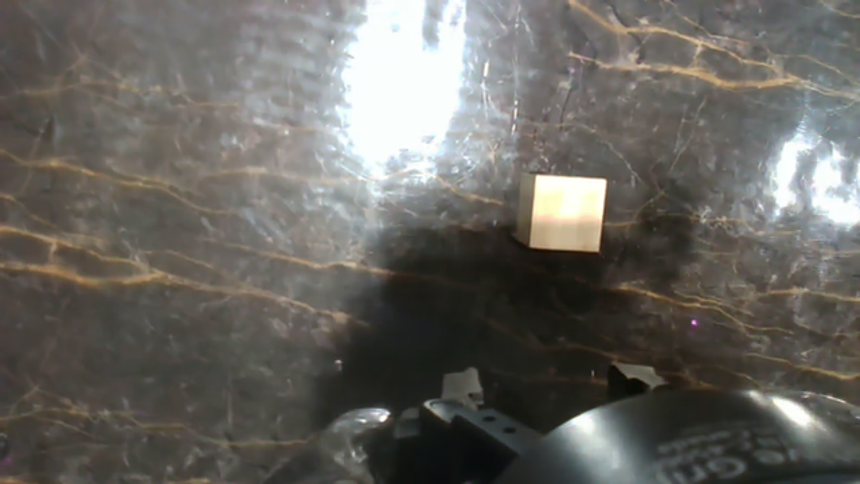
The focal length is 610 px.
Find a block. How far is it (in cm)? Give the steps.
Location: (561, 213)
Edges: (518, 210), (604, 216)
Apparent size = √((604 − 518)² + (216 − 210)²) = 86 px
Real size ≈ 3.6 cm
Depth = focal length × real size ÷ apparent size = 610 × 3.6 ÷ 86 = 25.5 cm
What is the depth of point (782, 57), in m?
0.27
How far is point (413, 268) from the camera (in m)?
0.28
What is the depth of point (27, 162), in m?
0.26
